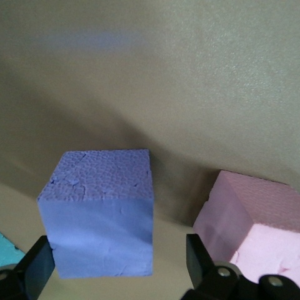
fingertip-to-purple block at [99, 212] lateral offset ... 0.9 centimetres left
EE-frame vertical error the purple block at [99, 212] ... 3.2 centimetres up
